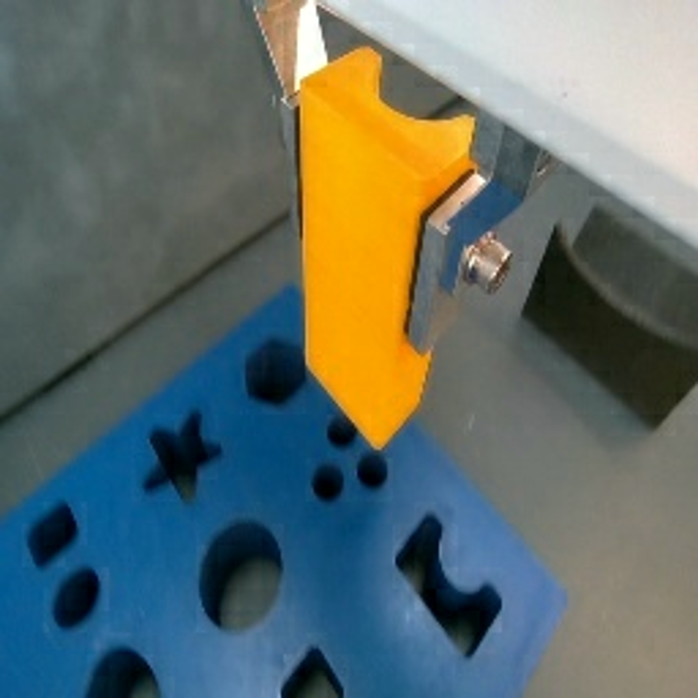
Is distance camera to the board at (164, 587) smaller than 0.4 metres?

Yes

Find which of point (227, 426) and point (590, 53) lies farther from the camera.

Point (227, 426)

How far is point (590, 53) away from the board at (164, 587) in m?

0.237 metres

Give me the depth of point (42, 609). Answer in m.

0.213 metres

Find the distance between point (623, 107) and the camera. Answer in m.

0.062 metres

